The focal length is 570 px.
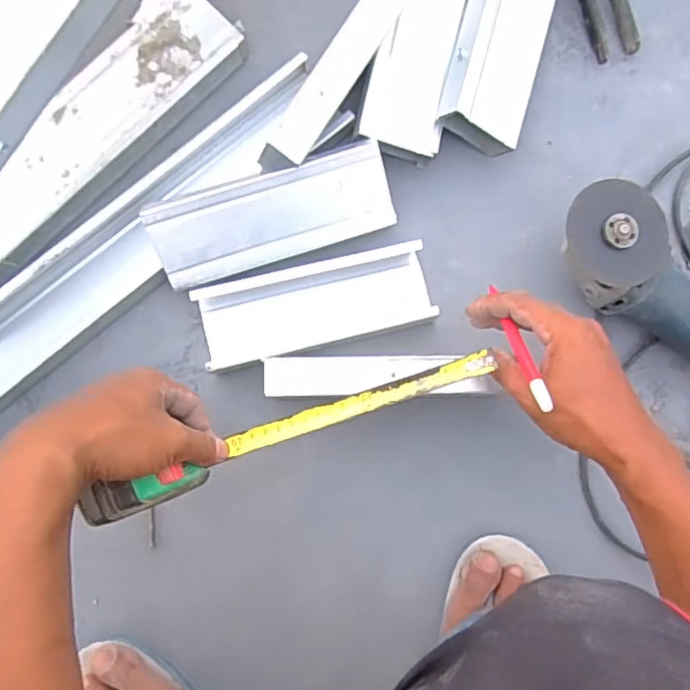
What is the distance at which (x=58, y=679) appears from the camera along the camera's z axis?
0.266 metres

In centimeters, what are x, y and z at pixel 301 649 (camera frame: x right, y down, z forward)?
(-4.0, 28.9, 52.9)

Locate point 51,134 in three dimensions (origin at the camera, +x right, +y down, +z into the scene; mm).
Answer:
(-264, -189, 545)

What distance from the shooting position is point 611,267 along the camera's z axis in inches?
19.02

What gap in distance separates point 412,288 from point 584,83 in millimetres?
278

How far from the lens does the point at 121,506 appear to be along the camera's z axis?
0.361 m

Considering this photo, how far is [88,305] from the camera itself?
60.7 centimetres

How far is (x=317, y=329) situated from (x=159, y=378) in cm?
20.3

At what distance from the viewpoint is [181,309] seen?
1.829 feet

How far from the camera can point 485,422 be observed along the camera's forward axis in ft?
1.766

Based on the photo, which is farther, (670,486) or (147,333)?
(147,333)

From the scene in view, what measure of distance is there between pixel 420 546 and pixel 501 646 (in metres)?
0.374

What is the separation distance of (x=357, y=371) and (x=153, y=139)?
0.969 ft

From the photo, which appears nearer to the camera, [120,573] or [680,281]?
[680,281]

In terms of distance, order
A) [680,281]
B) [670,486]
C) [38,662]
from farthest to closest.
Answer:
[680,281] > [670,486] > [38,662]

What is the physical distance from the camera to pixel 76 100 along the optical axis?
54.9 centimetres

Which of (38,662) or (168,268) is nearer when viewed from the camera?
(38,662)

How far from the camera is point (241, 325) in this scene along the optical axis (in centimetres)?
56.5

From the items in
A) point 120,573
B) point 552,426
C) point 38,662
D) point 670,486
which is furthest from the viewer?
point 120,573

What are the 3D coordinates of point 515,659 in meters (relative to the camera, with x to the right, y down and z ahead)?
(0.051, 0.094, 0.162)

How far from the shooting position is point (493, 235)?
22.30 inches

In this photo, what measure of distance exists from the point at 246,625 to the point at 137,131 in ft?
1.558

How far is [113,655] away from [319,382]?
0.305 m
